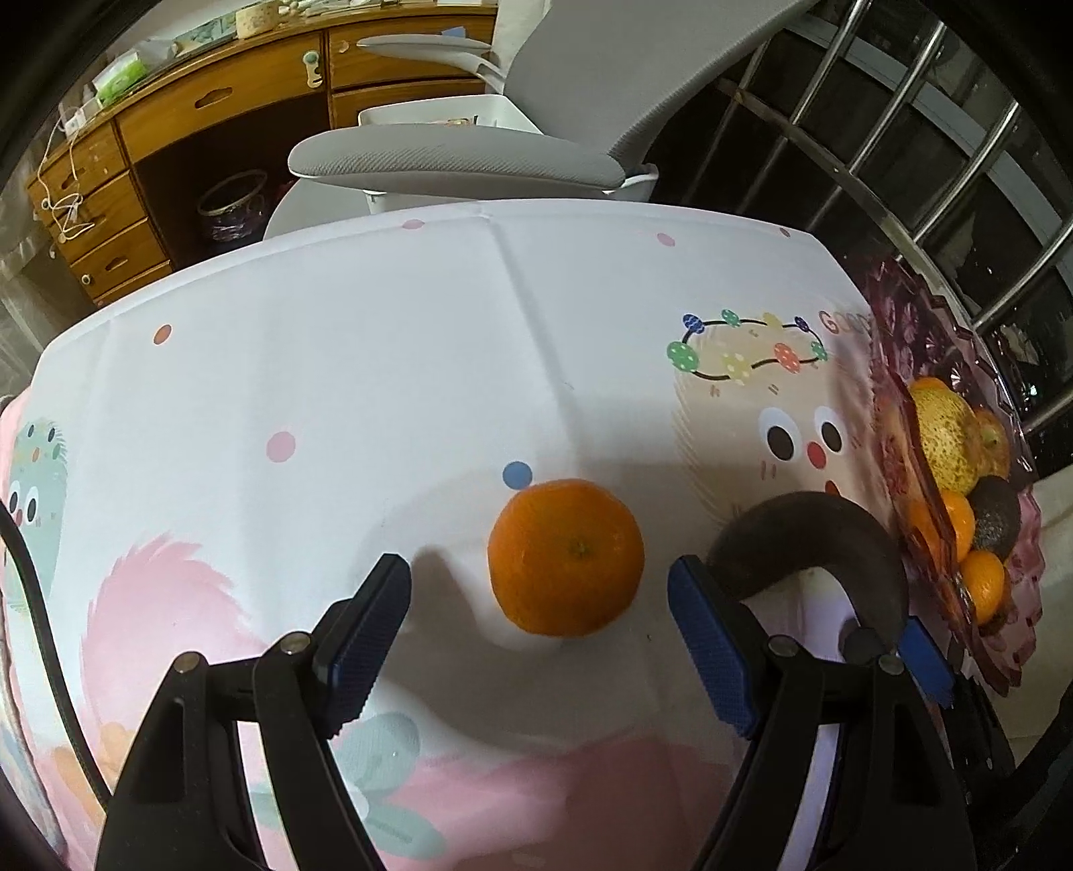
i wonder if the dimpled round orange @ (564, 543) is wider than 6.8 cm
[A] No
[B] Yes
[A]
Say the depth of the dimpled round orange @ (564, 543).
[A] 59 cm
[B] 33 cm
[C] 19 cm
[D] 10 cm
[D]
